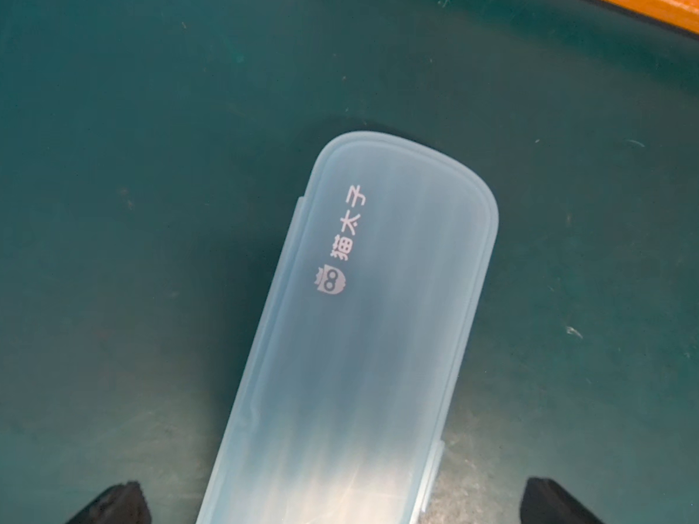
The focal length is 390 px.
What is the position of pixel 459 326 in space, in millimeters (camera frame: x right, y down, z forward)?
(44, 24, 160)

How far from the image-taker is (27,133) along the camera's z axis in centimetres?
14.2

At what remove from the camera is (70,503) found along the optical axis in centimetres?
13.9

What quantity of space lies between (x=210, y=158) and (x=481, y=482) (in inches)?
6.31

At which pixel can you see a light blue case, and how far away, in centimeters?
(364, 348), 15.4 centimeters

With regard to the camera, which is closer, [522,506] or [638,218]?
[522,506]

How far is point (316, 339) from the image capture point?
0.499ft

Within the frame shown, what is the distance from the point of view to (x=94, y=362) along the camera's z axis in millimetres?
142

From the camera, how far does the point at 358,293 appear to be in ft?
0.506

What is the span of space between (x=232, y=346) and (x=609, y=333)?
0.507 ft

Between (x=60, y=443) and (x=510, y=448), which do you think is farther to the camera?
(x=510, y=448)

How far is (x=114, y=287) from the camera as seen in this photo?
144 mm

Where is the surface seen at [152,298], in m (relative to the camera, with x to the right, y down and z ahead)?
(-0.075, 0.013, 0.145)

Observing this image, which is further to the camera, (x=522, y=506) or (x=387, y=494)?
(x=387, y=494)

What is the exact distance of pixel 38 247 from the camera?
0.141 metres

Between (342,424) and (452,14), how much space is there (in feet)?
0.531

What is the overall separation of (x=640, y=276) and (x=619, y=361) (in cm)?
3.5

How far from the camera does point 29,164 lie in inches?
5.59
